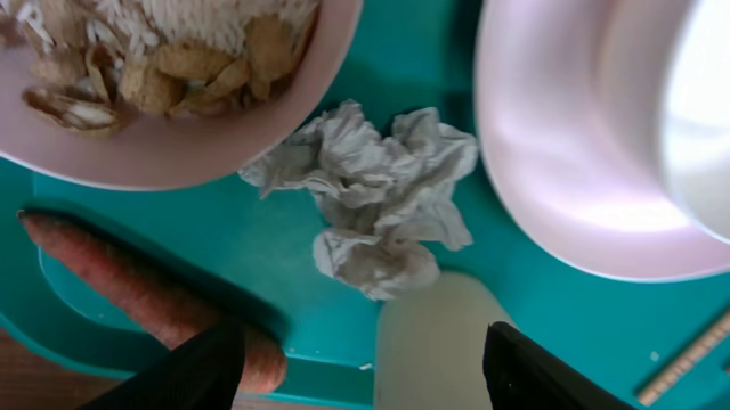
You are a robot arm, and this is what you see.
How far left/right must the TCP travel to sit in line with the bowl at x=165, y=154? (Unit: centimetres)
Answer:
5.9 centimetres left
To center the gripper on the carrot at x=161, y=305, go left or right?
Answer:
left
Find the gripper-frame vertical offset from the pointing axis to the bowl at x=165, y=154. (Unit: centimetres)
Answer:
3.8 centimetres up
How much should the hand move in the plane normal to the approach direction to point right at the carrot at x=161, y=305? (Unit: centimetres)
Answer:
8.5 centimetres left and 3.2 centimetres down
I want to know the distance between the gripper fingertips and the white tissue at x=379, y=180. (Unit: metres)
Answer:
0.054 metres
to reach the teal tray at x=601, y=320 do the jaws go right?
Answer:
yes
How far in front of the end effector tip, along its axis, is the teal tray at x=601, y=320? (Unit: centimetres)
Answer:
8.1 centimetres
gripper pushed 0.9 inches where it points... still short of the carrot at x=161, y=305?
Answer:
yes
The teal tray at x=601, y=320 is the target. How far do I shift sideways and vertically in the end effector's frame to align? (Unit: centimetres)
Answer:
12.8 centimetres right and 7.1 centimetres down
